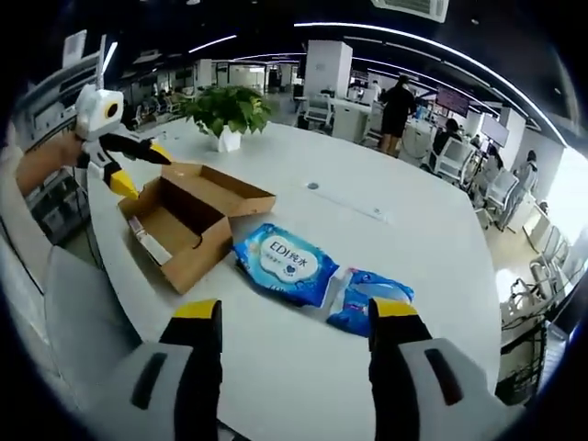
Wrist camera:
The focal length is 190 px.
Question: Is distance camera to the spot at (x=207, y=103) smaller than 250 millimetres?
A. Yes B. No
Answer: B.

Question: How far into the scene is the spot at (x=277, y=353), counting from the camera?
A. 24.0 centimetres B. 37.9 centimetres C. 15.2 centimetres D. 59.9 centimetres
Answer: A.

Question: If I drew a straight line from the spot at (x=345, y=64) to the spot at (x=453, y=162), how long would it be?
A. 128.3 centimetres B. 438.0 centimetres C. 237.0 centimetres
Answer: B.

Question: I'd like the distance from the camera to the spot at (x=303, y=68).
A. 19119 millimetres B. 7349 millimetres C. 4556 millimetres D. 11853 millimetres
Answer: C.

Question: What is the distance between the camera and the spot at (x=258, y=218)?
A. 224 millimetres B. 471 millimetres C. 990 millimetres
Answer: B.

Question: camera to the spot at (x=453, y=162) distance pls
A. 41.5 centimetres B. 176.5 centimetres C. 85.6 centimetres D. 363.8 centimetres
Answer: B.

